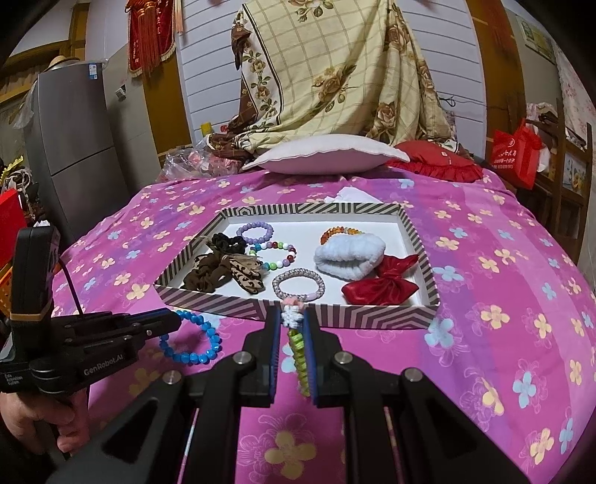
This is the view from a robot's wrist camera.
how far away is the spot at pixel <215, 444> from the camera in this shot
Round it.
4 cm
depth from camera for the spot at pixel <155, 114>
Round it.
114 cm
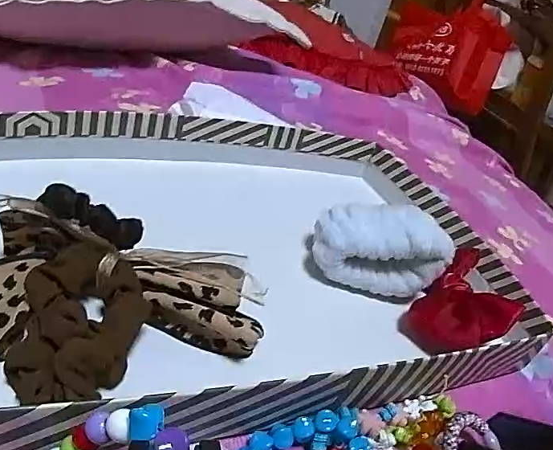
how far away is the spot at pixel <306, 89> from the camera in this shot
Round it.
59 cm
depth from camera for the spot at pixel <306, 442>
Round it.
18 cm
